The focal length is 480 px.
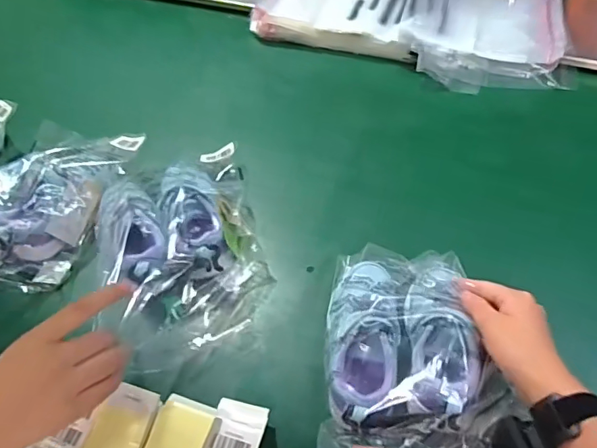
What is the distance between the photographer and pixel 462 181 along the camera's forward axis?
2.343 feet

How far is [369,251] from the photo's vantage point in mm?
570

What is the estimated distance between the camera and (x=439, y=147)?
74.5cm

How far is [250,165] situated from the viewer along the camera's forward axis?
72.3cm

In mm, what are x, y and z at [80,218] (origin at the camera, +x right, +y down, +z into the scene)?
(-287, -6, 638)

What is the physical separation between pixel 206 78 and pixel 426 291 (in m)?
0.56

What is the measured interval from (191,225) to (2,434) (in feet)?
0.93

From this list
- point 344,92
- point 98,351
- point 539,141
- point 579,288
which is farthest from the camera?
point 344,92

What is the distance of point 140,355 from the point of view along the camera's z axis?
502mm

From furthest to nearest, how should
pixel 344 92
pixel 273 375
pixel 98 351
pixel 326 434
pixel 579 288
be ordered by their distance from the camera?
pixel 344 92 > pixel 579 288 > pixel 273 375 > pixel 326 434 > pixel 98 351

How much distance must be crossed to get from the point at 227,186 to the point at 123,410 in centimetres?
29.8

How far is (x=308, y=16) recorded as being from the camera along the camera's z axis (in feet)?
2.84

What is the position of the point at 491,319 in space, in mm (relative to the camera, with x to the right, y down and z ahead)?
(185, 93, 457)

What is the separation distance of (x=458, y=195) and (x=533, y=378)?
1.127ft

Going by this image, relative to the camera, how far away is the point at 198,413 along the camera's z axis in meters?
0.45

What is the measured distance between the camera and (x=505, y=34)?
804mm

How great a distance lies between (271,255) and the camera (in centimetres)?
60.3

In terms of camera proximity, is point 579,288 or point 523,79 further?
point 523,79

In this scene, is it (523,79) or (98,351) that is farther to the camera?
(523,79)

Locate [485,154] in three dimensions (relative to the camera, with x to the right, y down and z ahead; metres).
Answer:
(0.287, -0.105, 0.735)

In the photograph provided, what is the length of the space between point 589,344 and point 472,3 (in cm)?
58.8

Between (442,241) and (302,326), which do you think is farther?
(442,241)

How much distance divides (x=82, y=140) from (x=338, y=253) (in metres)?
0.41
